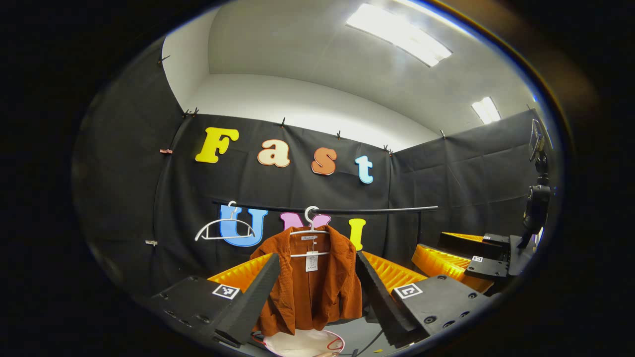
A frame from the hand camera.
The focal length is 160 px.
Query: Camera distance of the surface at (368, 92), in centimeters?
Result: 215.8 cm.
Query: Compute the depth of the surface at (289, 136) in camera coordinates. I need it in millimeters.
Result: 1241 mm or so.
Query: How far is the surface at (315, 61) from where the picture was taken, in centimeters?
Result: Around 170.9 cm.
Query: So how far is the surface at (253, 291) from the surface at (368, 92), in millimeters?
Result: 2853 mm or so.
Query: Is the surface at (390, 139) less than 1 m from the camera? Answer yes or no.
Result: No.
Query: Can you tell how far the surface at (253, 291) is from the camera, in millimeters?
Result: About 71 mm.
